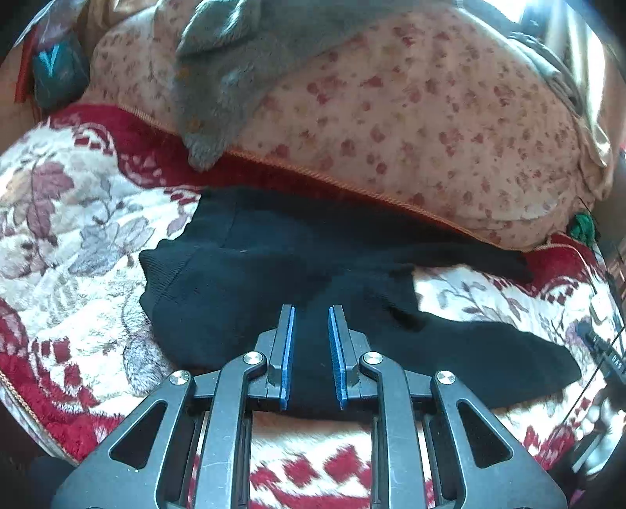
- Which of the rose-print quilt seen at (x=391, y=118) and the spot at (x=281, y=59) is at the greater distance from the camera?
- The more distant is the rose-print quilt seen at (x=391, y=118).
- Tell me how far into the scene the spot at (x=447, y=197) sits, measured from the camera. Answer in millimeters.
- Somewhere near 400 millimeters.
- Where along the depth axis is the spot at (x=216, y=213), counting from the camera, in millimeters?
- Estimated at 274 millimeters.
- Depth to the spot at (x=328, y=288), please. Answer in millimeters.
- It's 222 millimeters away.
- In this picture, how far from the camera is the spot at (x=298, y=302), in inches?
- It's roughly 8 inches from the lens.
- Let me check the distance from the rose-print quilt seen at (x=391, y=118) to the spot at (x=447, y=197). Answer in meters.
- It's about 0.18 meters.
